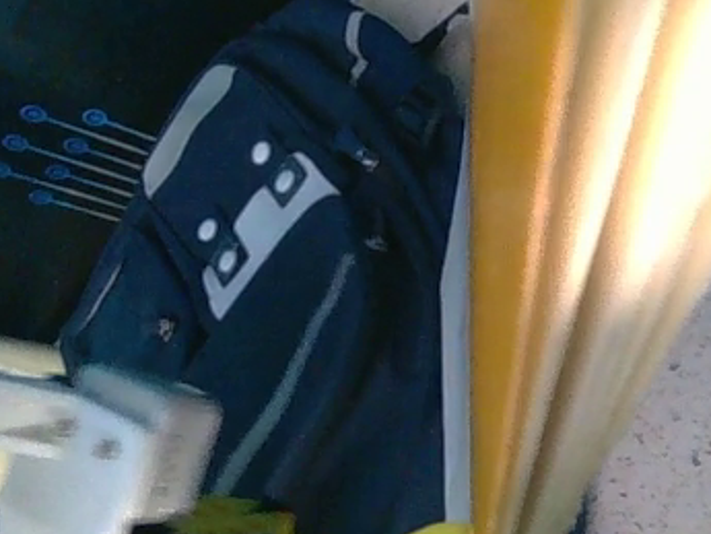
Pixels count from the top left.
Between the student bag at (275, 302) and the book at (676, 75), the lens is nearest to the book.
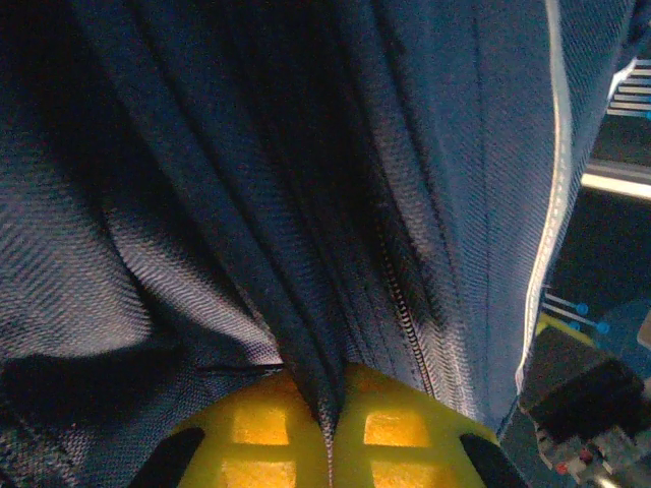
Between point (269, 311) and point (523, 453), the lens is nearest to point (269, 311).
